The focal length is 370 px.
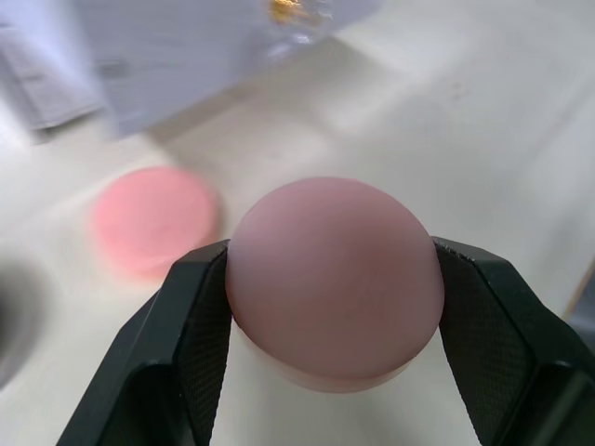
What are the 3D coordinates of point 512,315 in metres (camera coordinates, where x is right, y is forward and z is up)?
(0.037, 0.062, -0.016)

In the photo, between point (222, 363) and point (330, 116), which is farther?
point (330, 116)

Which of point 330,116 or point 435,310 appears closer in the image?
point 435,310

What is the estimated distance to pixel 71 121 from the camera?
0.666ft

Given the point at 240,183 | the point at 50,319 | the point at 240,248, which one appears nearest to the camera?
the point at 240,248

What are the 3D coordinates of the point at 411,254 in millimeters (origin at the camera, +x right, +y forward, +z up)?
(27, 87, -8)

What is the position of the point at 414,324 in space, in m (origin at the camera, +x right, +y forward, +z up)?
(0.025, 0.079, -0.022)

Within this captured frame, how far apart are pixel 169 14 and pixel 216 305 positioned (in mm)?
86

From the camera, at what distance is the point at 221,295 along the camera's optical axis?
0.271 ft

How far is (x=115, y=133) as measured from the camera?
0.415ft

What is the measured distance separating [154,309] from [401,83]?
249 millimetres

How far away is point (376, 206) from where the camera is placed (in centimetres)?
9.3

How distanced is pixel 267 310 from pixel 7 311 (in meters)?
0.12

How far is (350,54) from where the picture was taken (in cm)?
27.5

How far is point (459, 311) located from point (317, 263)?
32 mm

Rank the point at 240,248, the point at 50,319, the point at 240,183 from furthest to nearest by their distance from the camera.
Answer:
the point at 240,183
the point at 50,319
the point at 240,248

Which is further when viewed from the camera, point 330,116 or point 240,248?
point 330,116

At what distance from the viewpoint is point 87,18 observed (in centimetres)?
9.2

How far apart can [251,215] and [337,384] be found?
0.147ft

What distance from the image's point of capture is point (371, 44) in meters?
0.29

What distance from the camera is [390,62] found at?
27.5 cm

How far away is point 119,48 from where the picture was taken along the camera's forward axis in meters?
0.10

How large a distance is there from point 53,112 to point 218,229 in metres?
0.11
